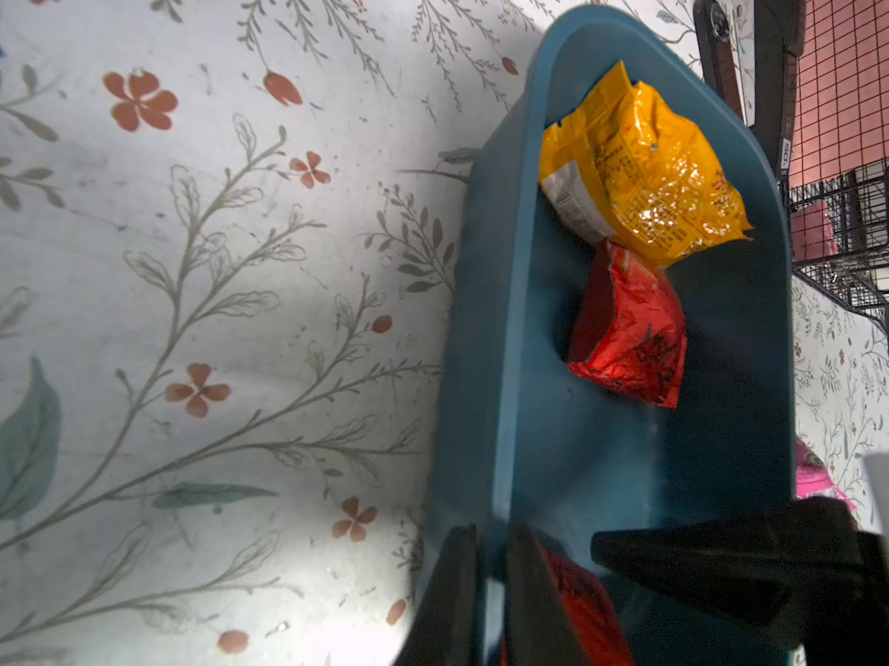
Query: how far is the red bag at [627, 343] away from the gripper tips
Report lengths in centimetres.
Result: 10.1 cm.
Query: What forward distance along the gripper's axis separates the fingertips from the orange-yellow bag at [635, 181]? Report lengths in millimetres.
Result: 100 mm.
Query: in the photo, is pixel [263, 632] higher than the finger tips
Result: No.
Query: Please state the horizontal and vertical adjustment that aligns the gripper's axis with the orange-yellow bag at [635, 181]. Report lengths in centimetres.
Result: Right 6.2 cm, up 7.1 cm.
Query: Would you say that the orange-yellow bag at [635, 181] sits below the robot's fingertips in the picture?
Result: No.
